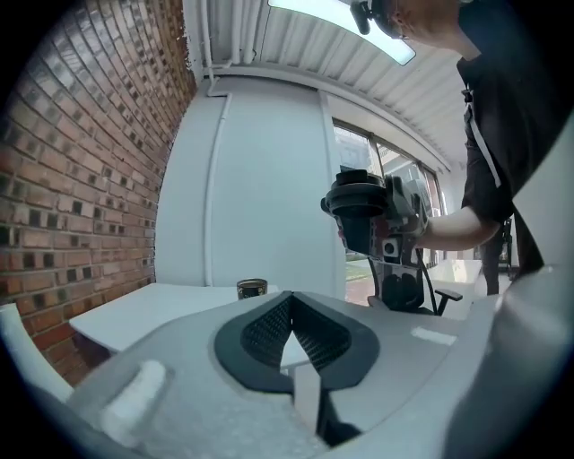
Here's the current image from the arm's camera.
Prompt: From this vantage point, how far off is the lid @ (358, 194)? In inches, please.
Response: 5.7 in

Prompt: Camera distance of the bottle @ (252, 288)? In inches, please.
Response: 12.2 in

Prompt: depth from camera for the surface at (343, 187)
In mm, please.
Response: 151 mm

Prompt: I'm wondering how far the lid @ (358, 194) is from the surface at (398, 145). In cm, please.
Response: 292.9 cm

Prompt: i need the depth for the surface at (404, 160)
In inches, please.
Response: 77.4 in

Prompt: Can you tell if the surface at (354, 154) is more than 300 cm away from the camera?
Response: no

